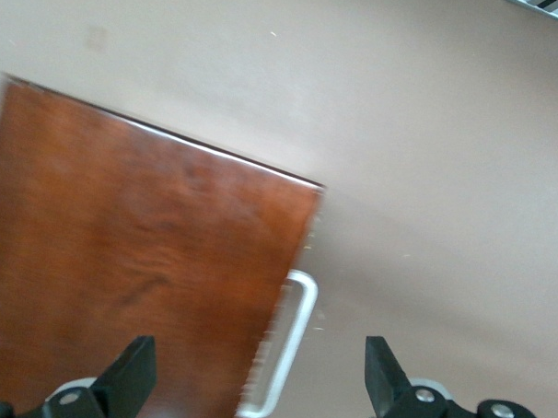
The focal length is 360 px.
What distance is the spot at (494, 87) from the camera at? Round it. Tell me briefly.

The camera sees the spot at (494, 87) at a depth of 0.48 meters.

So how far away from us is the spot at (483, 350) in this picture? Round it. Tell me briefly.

The spot at (483, 350) is at a depth of 0.53 meters.

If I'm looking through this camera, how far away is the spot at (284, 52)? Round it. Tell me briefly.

Relative to the camera, the spot at (284, 52) sits at a depth of 0.47 meters.

